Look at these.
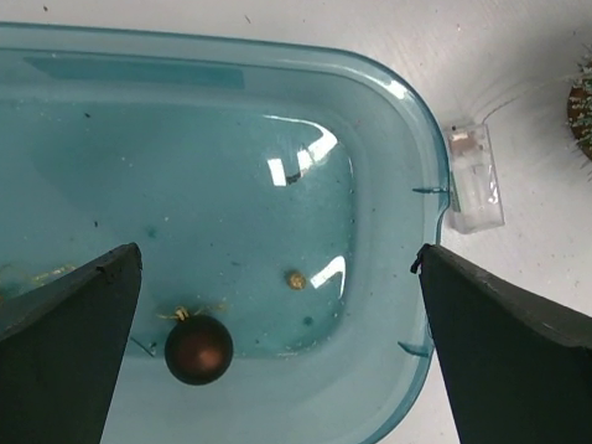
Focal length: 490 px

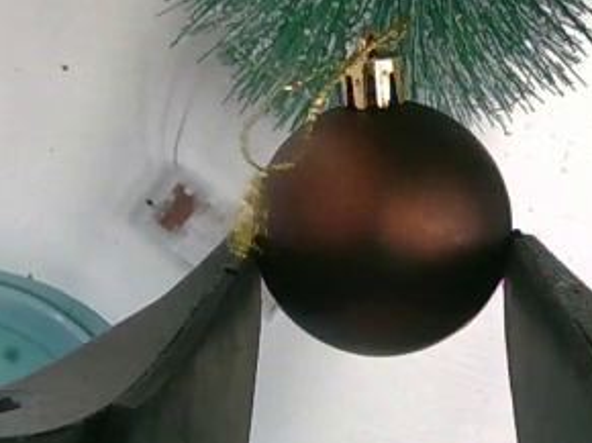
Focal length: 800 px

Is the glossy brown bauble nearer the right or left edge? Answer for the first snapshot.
Left
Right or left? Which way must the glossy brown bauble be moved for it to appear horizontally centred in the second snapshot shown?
Left
